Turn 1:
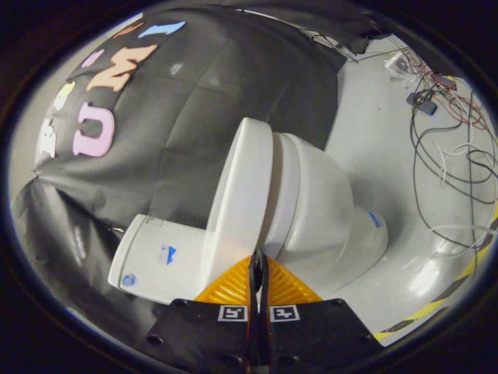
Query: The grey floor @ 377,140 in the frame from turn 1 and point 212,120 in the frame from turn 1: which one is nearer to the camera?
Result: The grey floor @ 377,140 in the frame from turn 1
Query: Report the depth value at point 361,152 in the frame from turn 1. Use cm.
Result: Roughly 49.3 cm
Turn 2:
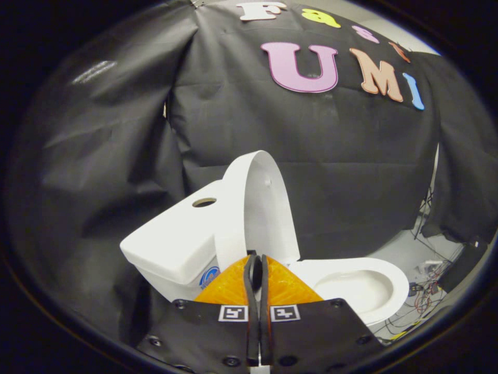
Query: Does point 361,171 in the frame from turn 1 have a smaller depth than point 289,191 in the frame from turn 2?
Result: Yes
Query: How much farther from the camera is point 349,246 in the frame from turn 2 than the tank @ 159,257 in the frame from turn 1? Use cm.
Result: 34.1 cm
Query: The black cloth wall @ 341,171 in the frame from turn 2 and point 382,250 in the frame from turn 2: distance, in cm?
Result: Roughly 74.3 cm
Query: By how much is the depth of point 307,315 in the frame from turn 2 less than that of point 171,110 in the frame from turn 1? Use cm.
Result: 50.8 cm
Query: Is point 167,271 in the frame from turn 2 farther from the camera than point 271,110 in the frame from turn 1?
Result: No
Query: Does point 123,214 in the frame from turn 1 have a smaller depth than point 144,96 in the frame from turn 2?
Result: No
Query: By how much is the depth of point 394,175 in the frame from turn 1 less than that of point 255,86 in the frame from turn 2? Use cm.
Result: 17.8 cm
